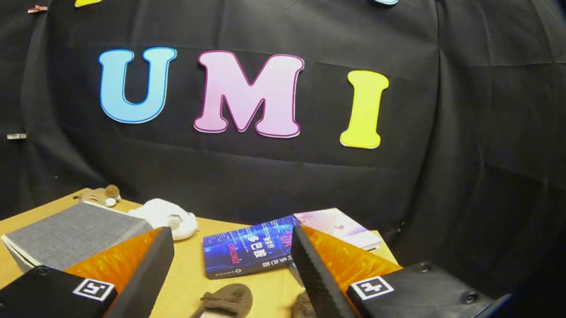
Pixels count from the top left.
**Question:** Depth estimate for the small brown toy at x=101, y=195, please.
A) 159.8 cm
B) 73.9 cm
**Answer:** B

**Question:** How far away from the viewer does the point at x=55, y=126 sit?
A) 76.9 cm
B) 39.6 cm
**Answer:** A

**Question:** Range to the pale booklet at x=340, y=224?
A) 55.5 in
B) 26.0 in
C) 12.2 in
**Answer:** B

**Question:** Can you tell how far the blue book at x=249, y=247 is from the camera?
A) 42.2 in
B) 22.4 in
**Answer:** B

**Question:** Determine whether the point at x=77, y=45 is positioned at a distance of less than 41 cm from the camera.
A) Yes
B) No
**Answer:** B

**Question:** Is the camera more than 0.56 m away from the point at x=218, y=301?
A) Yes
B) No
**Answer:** B

